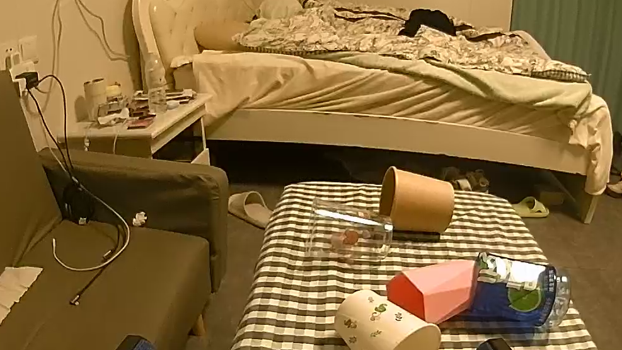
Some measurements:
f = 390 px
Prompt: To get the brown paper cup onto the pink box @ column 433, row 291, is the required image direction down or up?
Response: down

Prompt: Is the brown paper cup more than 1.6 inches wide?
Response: yes

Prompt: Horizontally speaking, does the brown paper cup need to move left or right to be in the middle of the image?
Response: left

